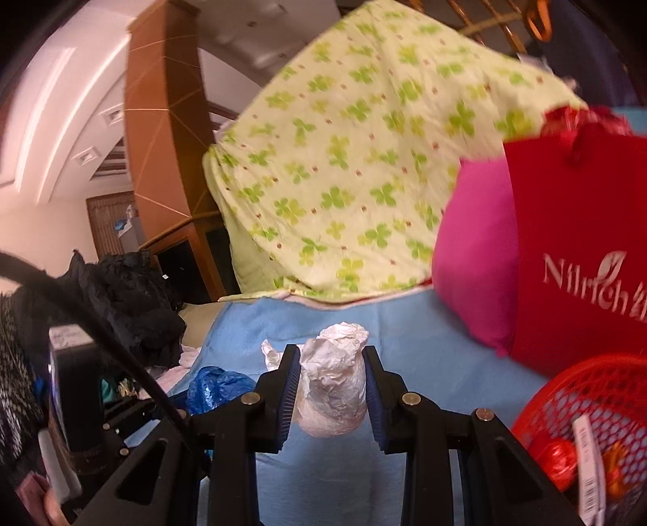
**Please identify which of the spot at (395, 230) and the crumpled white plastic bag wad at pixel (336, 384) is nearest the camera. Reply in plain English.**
The crumpled white plastic bag wad at pixel (336, 384) is closest.

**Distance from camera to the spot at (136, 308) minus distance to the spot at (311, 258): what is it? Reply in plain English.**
-0.266 m.

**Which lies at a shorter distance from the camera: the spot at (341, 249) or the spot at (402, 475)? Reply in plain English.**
The spot at (402, 475) is closer.

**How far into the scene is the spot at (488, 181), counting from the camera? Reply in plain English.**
About 0.374 m.

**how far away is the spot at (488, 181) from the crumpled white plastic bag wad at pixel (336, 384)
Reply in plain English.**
Straight line: 0.476 m.

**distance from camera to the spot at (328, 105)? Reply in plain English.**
Close to 0.842 m.

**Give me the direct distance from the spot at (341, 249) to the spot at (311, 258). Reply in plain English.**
I get 0.117 m.

